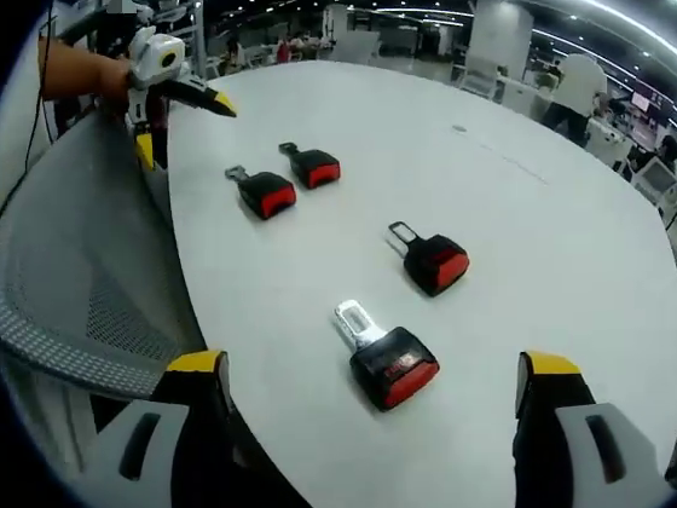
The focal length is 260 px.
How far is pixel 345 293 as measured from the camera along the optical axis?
0.240 m

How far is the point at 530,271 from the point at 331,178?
1.000 ft

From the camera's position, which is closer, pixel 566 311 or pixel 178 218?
pixel 566 311

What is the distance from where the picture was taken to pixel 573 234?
324 millimetres

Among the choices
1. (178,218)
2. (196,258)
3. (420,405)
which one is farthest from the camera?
(178,218)

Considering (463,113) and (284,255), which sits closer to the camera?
(284,255)

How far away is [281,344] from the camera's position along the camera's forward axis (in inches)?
7.99

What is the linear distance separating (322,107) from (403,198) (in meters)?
0.430

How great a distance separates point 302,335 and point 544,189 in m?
0.577

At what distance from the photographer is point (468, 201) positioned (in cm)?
35.6

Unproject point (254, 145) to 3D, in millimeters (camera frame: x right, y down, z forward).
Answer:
(-169, -210, 454)

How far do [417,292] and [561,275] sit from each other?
0.233m

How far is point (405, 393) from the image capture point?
6.25 inches

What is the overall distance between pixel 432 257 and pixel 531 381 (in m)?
0.174

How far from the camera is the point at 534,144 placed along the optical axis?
0.618 meters

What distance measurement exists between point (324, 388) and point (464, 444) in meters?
0.121

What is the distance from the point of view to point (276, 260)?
266 millimetres

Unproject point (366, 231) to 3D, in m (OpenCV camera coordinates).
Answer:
(0.033, -0.026, 0.299)

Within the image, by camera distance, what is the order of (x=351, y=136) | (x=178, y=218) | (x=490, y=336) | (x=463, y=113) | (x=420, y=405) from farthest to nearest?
1. (x=463, y=113)
2. (x=351, y=136)
3. (x=178, y=218)
4. (x=490, y=336)
5. (x=420, y=405)

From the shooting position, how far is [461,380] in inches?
7.04

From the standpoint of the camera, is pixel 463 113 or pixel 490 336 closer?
pixel 490 336

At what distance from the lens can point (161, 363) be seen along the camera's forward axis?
153 mm

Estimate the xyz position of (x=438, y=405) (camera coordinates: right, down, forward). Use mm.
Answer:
(76, 121, 166)
